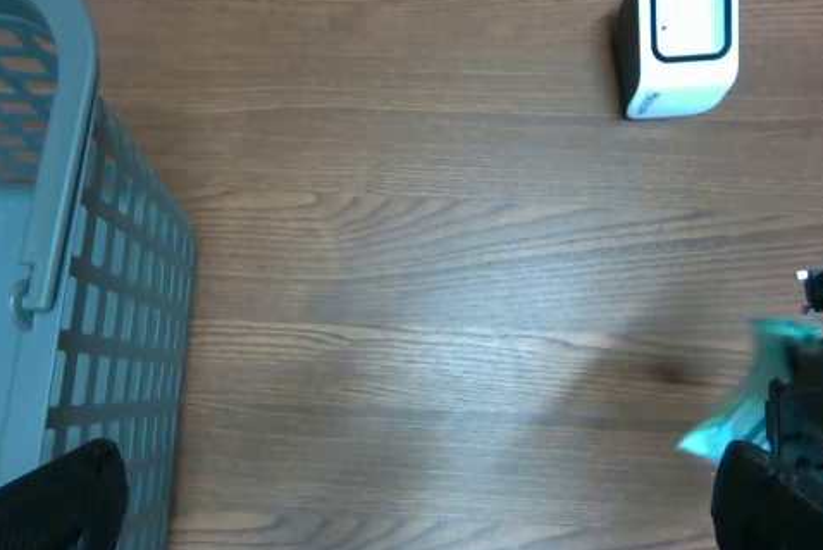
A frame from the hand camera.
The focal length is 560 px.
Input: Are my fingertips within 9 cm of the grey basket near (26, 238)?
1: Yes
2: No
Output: 2
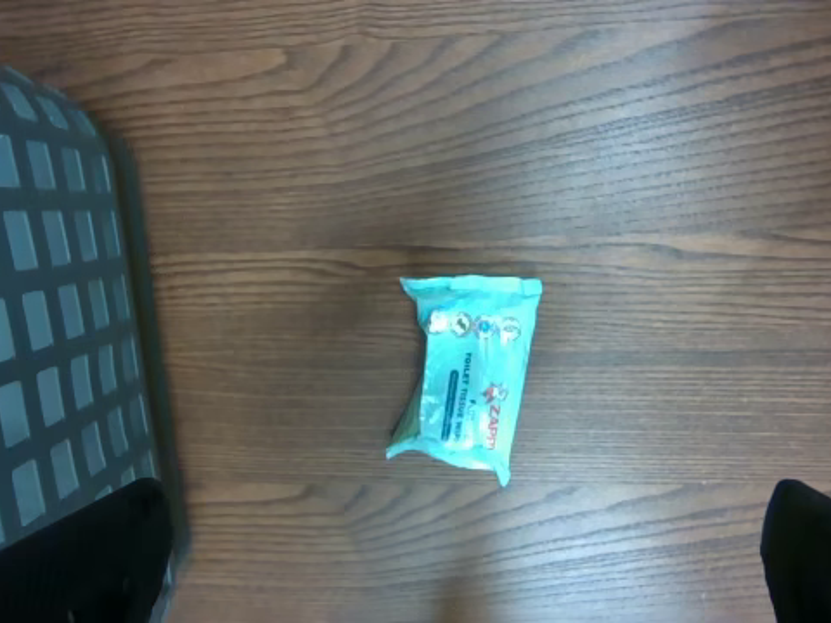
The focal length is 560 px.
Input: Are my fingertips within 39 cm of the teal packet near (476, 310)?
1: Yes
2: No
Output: 1
